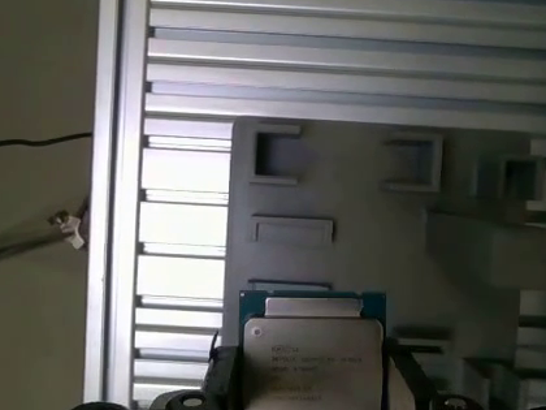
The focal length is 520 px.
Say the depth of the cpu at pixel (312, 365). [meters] Close to 0.155 m.
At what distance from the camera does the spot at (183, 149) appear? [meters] About 0.379 m.
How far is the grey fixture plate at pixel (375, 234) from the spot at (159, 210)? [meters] Roughly 0.159 m in a straight line.
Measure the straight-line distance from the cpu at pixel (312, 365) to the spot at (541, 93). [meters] 0.315 m
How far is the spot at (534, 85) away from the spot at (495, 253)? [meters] ~0.198 m
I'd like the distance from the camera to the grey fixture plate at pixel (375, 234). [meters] Depth: 0.373 m.
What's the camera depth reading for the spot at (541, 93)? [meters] Roughly 0.375 m from the viewpoint.
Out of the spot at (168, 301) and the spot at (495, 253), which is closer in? The spot at (495, 253) sits closer.
